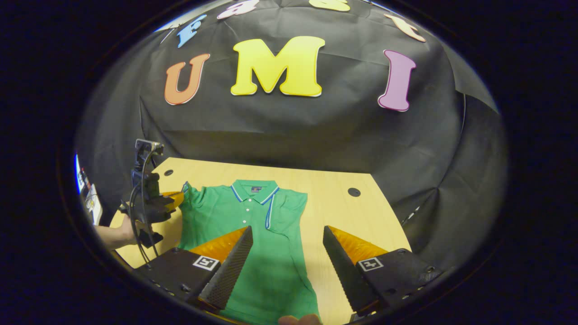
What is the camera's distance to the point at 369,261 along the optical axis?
6.2cm

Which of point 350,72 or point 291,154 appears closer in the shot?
point 350,72

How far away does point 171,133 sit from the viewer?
570mm

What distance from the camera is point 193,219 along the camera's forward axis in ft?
1.104

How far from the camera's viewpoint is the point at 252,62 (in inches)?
15.18

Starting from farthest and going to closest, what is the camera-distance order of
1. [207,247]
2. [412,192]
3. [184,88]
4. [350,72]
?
[412,192]
[184,88]
[350,72]
[207,247]

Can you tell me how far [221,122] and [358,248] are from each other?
0.619 meters

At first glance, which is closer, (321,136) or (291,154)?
(321,136)

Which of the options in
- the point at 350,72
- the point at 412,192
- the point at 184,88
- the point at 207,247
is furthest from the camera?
the point at 412,192

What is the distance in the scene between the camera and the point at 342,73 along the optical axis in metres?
0.383

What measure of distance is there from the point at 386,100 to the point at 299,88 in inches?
13.14

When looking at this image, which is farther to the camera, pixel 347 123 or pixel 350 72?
pixel 347 123

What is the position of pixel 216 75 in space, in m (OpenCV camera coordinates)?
(-0.299, -0.419, 0.418)

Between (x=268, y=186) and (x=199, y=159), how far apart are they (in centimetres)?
43.3

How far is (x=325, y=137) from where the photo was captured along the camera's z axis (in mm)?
544

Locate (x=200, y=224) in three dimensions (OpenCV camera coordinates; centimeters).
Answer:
(-26.0, 19.2, 33.0)

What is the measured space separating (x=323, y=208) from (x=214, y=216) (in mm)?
348

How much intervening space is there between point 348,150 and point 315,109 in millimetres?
243

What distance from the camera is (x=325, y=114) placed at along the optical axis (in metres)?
0.482

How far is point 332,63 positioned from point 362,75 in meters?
0.116

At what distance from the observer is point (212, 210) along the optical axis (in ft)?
1.270

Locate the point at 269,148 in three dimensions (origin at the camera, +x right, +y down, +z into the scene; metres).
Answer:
(-0.082, -0.081, 0.589)

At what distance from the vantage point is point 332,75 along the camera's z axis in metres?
0.394
